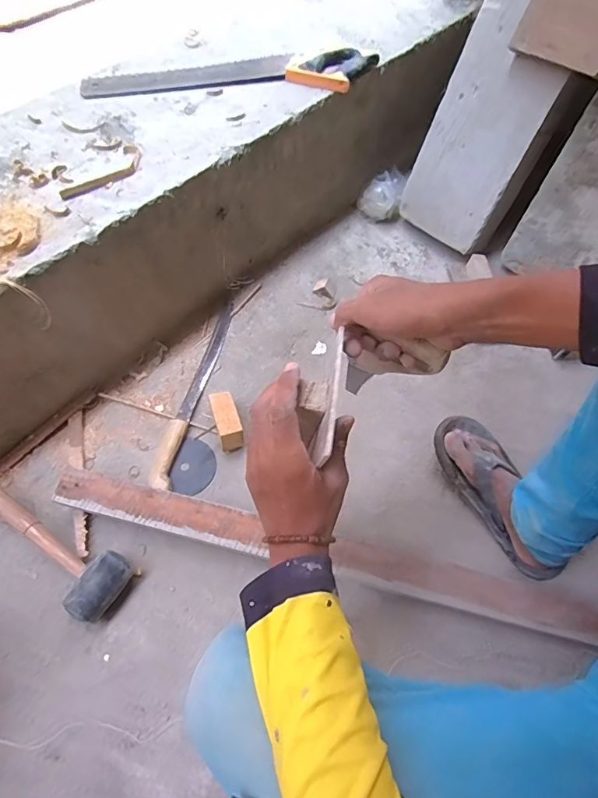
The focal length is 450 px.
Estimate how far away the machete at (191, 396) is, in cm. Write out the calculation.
Edge pixels: (226, 303), (156, 489)
Physical size ≈ 36.4 cm
Size in pixels = √((226 − 156)² + (489 − 303)²) = 199 px
Depth = focal length × physical size / size in pixels = 450 × 36.4 / 199 = 82.3 cm
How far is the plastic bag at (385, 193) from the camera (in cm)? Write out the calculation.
Edge pixels: (396, 169), (372, 220)
Physical size ≈ 13.0 cm
Size in pixels = √((396 − 372)² + (220 − 169)²) = 56 px
Depth = focal length × physical size / size in pixels = 450 × 13.0 / 56 = 104.5 cm
